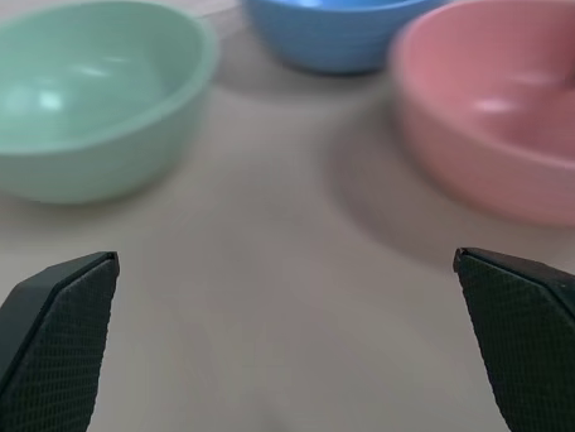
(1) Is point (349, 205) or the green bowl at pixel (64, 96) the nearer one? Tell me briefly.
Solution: The nearer one is point (349, 205).
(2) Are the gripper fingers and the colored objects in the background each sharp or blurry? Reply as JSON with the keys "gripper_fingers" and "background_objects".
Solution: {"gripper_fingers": "sharp", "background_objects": "blurry"}
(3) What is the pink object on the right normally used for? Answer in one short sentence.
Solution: It is a bowl, normally used for holding food.
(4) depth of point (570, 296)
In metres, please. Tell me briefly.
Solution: About 0.076 m.
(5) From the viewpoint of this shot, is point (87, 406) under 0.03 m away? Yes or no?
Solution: no
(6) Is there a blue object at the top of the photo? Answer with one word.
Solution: Yes
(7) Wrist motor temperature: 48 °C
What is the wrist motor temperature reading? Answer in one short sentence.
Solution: The wrist motor temperature is 48 °C.
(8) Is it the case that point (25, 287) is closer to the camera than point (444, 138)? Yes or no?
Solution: yes
